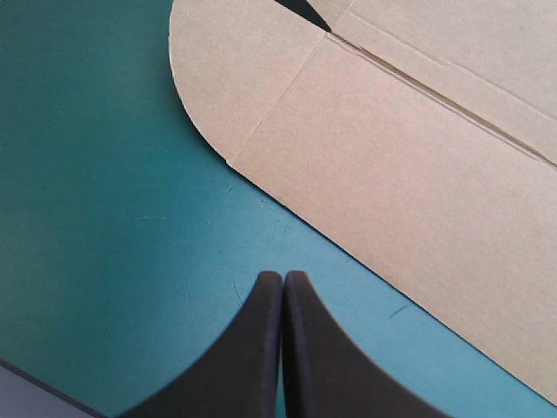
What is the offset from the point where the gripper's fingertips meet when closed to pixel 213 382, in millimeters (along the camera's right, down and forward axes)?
(-11, -2, -54)

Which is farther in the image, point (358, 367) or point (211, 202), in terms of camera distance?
point (211, 202)

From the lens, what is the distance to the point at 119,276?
221 mm

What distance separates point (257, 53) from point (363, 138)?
3.33 inches

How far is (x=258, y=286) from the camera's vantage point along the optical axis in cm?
10.7

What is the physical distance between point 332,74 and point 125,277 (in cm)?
16.5

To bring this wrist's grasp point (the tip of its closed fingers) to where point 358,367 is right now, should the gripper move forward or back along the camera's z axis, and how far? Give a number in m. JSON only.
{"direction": "back", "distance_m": 0.048}

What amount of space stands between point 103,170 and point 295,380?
20.1 cm

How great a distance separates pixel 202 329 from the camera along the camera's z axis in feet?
0.695

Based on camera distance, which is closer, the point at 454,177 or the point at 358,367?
the point at 358,367

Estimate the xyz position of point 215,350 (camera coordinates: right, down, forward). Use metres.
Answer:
(-0.011, 0.030, 0.079)

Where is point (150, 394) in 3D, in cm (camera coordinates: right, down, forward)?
(-5.9, 9.6, 20.2)

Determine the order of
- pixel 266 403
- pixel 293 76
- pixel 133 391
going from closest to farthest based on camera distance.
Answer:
pixel 266 403, pixel 133 391, pixel 293 76

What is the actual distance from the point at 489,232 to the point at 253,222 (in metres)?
0.126

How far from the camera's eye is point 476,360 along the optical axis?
8.24 inches

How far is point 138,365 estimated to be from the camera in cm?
20.5

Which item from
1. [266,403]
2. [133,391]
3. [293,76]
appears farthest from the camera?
[293,76]

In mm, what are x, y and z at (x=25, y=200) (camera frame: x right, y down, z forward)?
(-137, 6, 236)

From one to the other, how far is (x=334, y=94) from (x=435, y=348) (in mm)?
149

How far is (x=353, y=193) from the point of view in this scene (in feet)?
0.790

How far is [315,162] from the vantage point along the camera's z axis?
0.814 feet

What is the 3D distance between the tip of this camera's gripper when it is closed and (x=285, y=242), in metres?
0.107

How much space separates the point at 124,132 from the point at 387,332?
0.182 metres

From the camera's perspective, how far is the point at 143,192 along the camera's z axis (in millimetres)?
239

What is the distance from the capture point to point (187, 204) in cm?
23.6

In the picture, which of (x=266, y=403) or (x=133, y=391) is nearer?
(x=266, y=403)

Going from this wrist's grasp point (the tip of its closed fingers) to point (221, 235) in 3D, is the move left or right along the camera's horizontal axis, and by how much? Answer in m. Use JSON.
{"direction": "left", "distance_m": 0.031}
